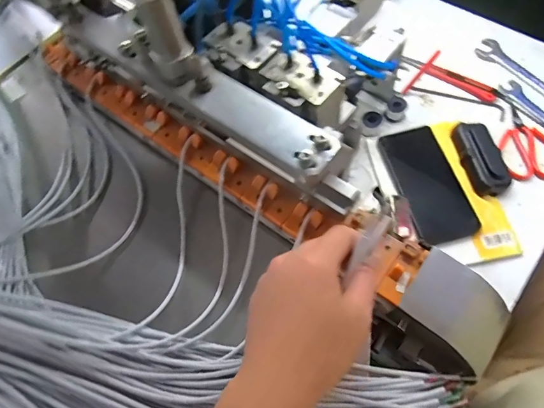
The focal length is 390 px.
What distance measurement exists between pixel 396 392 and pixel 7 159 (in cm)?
43.8

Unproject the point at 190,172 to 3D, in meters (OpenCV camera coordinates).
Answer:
(-0.085, -0.033, 0.420)

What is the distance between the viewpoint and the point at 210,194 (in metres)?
0.407

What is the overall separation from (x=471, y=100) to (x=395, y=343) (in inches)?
15.68

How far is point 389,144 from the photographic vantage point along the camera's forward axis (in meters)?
0.531

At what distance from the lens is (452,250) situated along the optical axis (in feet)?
1.532

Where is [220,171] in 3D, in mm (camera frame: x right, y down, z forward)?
(-51, -33, 395)

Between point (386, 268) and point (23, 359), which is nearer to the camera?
point (23, 359)

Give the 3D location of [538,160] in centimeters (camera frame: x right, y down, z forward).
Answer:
(35.8, -5.9, 51.0)

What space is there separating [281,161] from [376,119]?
0.283 m

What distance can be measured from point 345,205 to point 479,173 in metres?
0.259

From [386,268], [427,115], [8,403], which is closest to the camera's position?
[8,403]

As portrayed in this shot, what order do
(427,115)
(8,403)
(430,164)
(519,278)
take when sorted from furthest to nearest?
(427,115)
(430,164)
(519,278)
(8,403)

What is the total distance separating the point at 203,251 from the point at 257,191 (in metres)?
0.077

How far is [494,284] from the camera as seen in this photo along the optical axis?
443 millimetres

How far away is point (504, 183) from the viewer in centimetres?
48.3

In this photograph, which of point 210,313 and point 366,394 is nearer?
point 366,394

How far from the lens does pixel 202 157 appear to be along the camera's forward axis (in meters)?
0.413

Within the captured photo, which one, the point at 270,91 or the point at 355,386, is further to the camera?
the point at 270,91

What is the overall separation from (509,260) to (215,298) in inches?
13.88

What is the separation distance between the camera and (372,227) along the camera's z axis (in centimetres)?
35.3

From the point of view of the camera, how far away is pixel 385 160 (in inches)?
20.75

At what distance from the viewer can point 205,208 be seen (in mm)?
402
